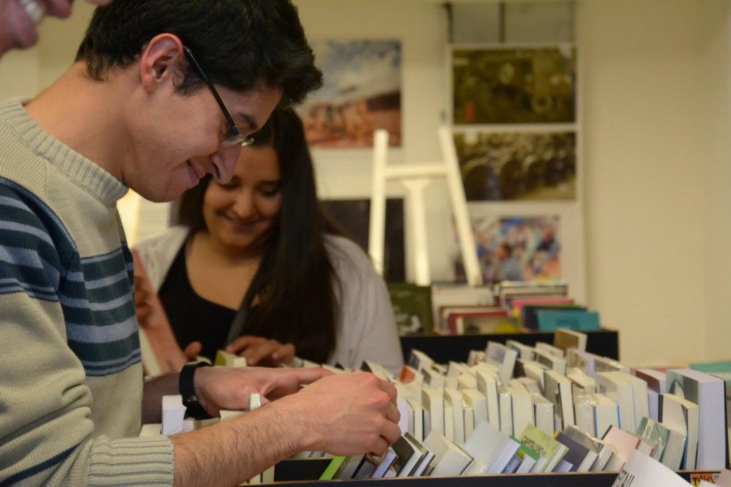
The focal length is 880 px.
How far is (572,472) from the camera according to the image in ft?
3.34

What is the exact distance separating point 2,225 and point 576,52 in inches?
153

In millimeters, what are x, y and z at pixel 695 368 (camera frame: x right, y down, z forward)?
(645, 244, 1718)

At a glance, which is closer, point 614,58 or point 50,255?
point 50,255

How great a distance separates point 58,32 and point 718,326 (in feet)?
12.0

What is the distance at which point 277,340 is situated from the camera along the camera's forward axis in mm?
2018

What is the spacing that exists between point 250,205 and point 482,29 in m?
2.71

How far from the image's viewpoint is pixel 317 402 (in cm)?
109

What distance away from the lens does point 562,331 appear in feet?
6.15

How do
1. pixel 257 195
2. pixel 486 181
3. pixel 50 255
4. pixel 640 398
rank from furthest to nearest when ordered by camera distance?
pixel 486 181 > pixel 257 195 > pixel 640 398 > pixel 50 255

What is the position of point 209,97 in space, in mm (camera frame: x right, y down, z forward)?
(-200, -188, 1128)

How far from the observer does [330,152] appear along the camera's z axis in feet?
14.6

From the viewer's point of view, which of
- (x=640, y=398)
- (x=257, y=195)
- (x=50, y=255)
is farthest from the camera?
(x=257, y=195)

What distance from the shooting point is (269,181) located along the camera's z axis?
203cm

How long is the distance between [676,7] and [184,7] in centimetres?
400

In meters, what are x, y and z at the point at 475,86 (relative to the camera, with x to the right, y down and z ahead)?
(0.55, -0.79, 4.38)

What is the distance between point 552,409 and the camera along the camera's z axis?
1177 mm

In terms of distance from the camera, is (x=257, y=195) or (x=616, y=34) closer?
(x=257, y=195)

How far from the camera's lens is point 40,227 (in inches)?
38.3

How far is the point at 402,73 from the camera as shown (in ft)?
14.6

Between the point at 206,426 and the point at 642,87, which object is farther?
the point at 642,87

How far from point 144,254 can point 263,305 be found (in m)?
0.36

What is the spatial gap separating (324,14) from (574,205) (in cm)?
159
